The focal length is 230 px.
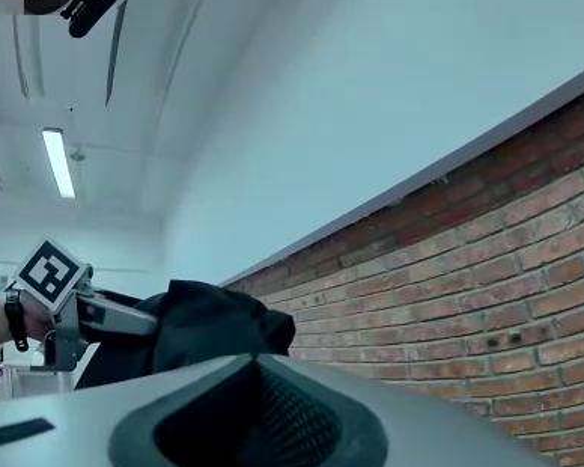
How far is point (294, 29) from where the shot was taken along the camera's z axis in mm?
997

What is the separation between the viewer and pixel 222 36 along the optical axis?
4.410ft

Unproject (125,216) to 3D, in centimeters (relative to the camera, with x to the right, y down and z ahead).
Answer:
(-253.5, -27.9, 293.3)

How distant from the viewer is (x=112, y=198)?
2682 mm

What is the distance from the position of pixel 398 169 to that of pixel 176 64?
1.879 metres

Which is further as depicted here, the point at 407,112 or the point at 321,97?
the point at 321,97

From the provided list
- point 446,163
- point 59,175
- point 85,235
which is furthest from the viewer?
point 85,235

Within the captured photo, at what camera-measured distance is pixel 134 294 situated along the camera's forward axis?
2693 mm

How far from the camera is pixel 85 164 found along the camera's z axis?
78.76 inches

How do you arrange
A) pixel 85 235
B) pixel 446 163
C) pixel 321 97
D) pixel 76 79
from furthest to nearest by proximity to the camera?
pixel 85 235 > pixel 76 79 > pixel 321 97 > pixel 446 163

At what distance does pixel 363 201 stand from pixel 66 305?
0.692 m

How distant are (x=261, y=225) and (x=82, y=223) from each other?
318.0cm

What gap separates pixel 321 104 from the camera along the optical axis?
827 mm

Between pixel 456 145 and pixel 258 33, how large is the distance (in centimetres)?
162.8

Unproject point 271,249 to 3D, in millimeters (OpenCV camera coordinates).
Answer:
(-89, 71, 1001)

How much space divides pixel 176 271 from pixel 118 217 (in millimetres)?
1552

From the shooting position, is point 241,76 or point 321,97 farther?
point 241,76

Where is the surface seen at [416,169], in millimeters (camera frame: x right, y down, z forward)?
(319, -162, 545)

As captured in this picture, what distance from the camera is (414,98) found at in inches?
21.50

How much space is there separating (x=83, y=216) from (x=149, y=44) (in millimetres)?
2615

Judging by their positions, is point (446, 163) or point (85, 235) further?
point (85, 235)

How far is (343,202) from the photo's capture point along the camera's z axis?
0.723m

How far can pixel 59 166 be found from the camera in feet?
5.093
